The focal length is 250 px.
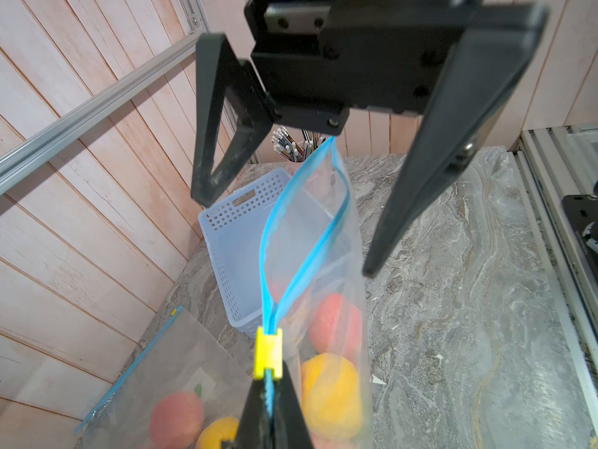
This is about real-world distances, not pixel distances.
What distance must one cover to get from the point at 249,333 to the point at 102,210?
1.134 ft

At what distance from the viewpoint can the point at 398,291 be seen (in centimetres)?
45.6

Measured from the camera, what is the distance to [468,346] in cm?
38.2

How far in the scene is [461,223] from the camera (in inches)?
20.39

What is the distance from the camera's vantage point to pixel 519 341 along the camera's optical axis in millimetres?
376

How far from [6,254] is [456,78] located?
0.519 m

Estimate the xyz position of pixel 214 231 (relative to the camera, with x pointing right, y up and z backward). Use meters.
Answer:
(-0.219, -0.017, -0.622)

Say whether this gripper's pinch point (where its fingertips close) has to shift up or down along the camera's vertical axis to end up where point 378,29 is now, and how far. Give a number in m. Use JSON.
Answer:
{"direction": "up", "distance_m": 0.120}

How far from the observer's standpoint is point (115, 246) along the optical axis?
453 mm

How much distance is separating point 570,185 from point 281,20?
640 mm

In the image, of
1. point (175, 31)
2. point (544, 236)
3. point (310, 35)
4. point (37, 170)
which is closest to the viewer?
point (310, 35)

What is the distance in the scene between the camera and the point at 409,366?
1.252ft

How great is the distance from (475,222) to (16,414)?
2.625 ft

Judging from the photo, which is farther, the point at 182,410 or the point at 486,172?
the point at 486,172

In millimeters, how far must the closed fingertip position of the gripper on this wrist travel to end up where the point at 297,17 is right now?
142

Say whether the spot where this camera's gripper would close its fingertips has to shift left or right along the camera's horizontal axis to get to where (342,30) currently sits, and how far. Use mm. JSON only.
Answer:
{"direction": "right", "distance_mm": 27}

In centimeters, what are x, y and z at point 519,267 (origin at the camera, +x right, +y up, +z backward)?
(34.7, -6.5, -44.1)

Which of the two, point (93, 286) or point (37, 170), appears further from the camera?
point (93, 286)

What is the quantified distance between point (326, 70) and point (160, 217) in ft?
1.767

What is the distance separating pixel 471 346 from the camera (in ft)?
1.253

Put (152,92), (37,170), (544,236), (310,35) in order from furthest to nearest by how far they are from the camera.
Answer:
(152,92), (544,236), (37,170), (310,35)

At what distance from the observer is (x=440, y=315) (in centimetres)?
41.7

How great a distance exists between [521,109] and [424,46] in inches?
27.24

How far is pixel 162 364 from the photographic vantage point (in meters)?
0.462

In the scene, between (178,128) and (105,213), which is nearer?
(105,213)

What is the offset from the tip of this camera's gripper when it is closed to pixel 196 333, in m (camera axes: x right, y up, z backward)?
(-0.202, -0.156, -0.397)

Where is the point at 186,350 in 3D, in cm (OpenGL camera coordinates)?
(-22.4, -23.3, -47.2)
